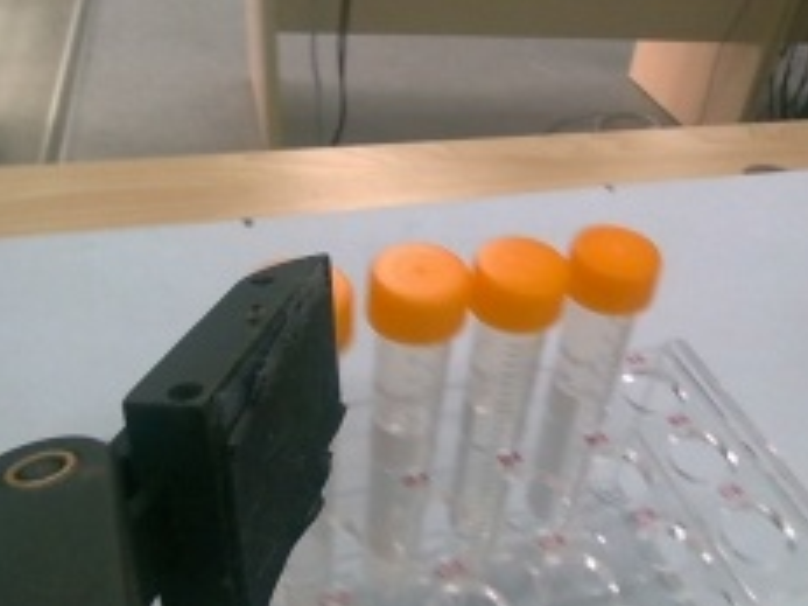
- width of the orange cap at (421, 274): 1.9cm
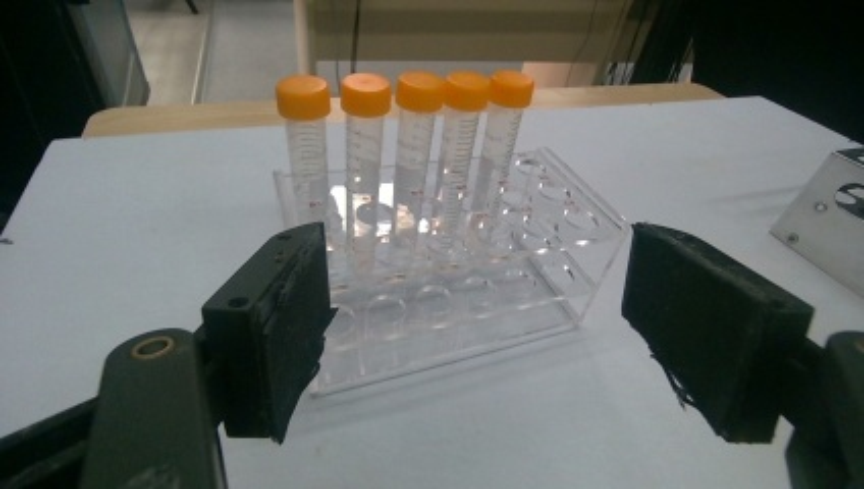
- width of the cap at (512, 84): 1.9cm
